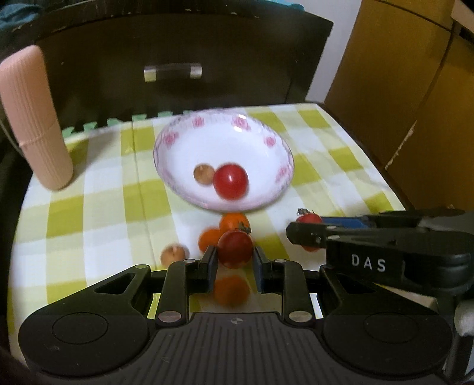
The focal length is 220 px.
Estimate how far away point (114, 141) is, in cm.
29.3
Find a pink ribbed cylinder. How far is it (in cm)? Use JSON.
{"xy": [48, 155], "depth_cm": 18.2}
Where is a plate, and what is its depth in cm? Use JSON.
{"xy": [214, 138], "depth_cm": 31.9}
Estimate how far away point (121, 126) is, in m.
0.312
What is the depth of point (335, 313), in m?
0.059
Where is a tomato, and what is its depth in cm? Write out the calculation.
Pixel: (231, 178)
Edge pixels: (230, 163), (230, 200)
Span in pixels = 200 - 163 = 37 px
Real span ≈ 4.0 cm
Distance from the camera = focal length × real span / span in pixels = 220 × 4.0 / 37 = 23.8 cm
